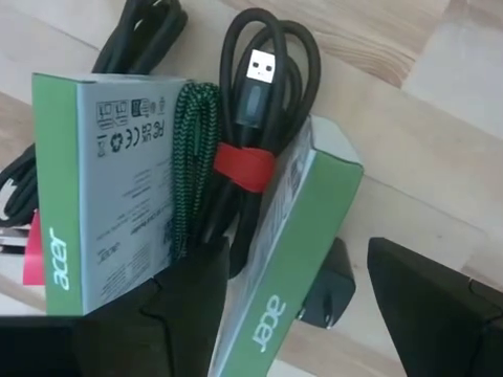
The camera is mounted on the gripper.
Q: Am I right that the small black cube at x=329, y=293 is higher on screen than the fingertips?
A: No
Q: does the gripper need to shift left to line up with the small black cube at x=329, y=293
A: No
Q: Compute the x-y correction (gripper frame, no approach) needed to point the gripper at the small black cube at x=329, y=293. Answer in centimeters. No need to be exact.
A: 2 centimeters to the right; 4 centimeters down
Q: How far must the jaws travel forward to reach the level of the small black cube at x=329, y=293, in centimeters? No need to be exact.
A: 3 centimeters
